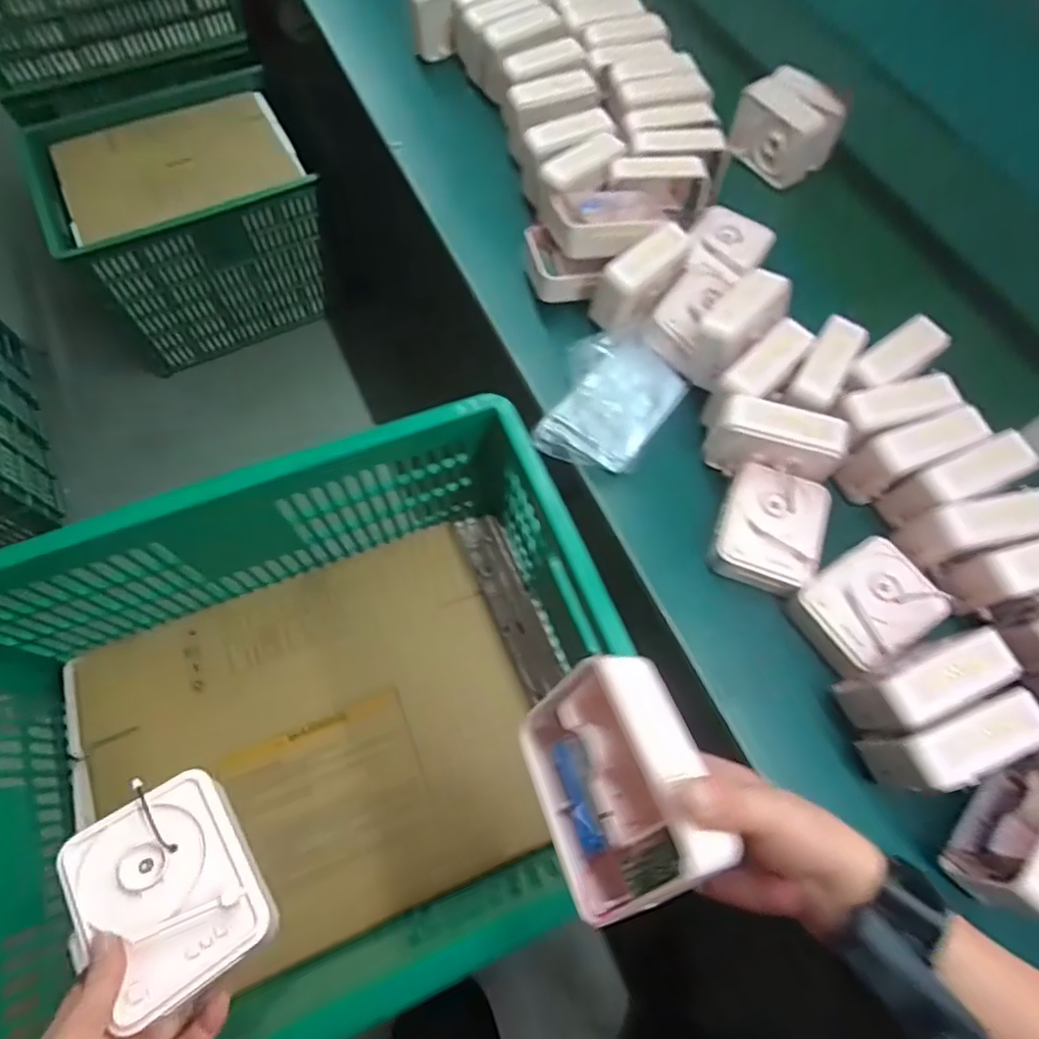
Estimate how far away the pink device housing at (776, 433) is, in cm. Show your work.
Edge pixels: (708, 429), (845, 459)
True size ≈ 15.5 cm
Size in pixels = √((845 - 708)² + (459 - 429)²) = 140 px
Focal length ≈ 590 px
Distance from the camera = focal length · true size / size in pixels = 590 · 15.5 / 140 = 65.3 cm
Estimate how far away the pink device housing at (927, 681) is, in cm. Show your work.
Edge pixels: (848, 720), (1009, 648)
True size ≈ 16.2 cm
Size in pixels = √((1009 - 848)² + (720 - 648)²) = 176 px
Distance from the camera = focal length · true size / size in pixels = 590 · 16.2 / 176 = 54.3 cm
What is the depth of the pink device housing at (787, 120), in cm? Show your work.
Edge pixels: (821, 81), (750, 170)
True size ≈ 17.0 cm
Size in pixels = √((821 - 750)² + (170 - 81)²) = 114 px
Distance from the camera = focal length · true size / size in pixels = 590 · 17.0 / 114 = 88.0 cm
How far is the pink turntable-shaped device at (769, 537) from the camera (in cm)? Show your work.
Edge pixels: (790, 474), (753, 587)
True size ≈ 12.9 cm
Size in pixels = √((790 - 753)² + (587 - 474)²) = 119 px
Distance from the camera = focal length · true size / size in pixels = 590 · 12.9 / 119 = 64.0 cm
